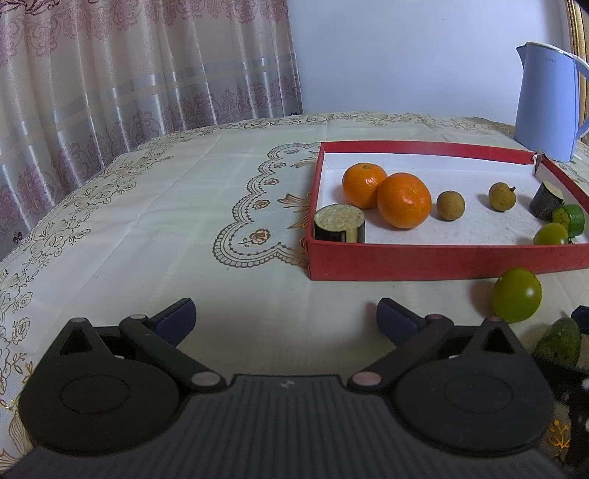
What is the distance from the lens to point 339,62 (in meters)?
1.02

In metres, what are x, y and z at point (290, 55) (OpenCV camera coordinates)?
(0.013, -0.837, 1.095)

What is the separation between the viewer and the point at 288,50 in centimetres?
108.0

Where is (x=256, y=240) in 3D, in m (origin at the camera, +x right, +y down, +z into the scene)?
(-0.026, 0.006, 0.225)

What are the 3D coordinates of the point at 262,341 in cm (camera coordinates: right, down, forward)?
(-1.4, 6.0, 14.6)

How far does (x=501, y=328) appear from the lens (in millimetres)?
68

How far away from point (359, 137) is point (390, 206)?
0.854 ft

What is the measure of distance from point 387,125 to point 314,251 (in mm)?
409

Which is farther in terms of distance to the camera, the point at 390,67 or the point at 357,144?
the point at 390,67

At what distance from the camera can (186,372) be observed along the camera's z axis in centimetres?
6.2

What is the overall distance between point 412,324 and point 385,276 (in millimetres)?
73

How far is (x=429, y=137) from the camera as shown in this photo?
399 mm

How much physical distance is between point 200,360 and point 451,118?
67.3 cm

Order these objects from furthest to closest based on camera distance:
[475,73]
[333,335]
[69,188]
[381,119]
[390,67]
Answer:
[390,67] → [475,73] → [69,188] → [381,119] → [333,335]

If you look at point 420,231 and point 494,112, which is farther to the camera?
point 494,112

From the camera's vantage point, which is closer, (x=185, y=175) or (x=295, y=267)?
(x=295, y=267)

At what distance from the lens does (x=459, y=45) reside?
2.332 ft

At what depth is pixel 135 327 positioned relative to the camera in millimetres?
84

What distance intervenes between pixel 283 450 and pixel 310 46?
133.9cm

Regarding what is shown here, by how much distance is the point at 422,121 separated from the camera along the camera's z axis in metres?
0.49

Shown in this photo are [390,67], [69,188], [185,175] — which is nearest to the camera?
[185,175]

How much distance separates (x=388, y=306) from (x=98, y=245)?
287 mm

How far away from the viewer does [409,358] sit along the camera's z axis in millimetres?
65
